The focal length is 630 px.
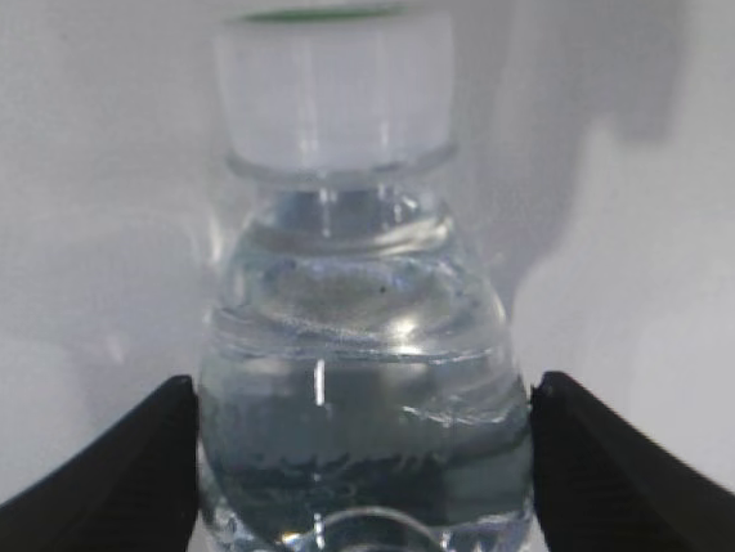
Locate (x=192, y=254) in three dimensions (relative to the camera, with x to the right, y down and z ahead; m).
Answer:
(-0.036, -0.005, 0.130)

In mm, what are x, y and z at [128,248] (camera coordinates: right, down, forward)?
(-48, -6, 129)

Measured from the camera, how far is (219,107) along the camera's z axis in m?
0.117

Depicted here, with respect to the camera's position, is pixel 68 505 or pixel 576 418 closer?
pixel 68 505

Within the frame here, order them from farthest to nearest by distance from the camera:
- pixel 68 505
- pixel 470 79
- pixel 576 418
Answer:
pixel 470 79 > pixel 576 418 > pixel 68 505

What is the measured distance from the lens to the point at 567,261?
0.137 m

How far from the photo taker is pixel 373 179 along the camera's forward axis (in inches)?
4.82

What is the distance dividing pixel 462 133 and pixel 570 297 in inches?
1.83

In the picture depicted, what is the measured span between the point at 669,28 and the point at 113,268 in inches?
4.62

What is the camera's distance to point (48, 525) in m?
0.073

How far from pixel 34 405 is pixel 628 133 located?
140mm

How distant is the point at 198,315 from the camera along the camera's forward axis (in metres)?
0.137

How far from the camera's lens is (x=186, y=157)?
121 millimetres

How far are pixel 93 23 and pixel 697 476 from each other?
117 mm

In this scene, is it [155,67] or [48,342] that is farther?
[48,342]

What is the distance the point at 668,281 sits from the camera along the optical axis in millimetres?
142

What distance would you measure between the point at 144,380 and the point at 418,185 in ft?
0.247

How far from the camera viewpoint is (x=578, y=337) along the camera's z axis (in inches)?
5.78

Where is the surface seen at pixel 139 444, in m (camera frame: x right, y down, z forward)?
(-0.032, 0.024, 0.091)

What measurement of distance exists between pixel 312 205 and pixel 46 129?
0.165 feet

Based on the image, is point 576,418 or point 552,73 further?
point 552,73

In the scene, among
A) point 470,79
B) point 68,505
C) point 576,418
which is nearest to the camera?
point 68,505

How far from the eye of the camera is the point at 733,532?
0.228 feet
